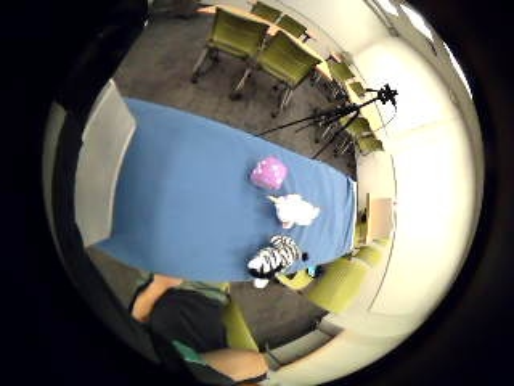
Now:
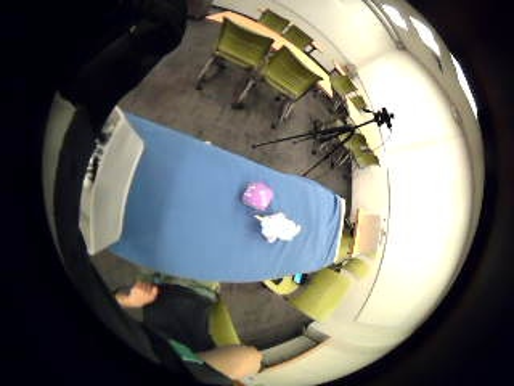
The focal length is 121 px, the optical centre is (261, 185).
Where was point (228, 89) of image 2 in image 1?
[225, 81]
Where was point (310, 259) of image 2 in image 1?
[328, 247]
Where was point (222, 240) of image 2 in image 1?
[230, 229]
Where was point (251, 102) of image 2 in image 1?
[249, 92]
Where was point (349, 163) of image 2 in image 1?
[352, 149]
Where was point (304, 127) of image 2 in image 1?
[304, 116]
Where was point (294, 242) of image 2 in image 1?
[312, 226]
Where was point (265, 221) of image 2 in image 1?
[281, 202]
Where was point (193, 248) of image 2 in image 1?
[195, 240]
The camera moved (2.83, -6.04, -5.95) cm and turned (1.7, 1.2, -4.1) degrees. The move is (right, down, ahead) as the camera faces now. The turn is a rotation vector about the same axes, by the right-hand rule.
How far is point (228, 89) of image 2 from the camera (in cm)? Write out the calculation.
Same point in image 1: (225, 81)
Lens distortion: too large to triangulate
Estimated depth ≈ 117.2 cm
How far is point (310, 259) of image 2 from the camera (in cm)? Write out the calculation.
Same point in image 1: (328, 247)
Lens distortion: too large to triangulate
Estimated depth ≈ 57.1 cm
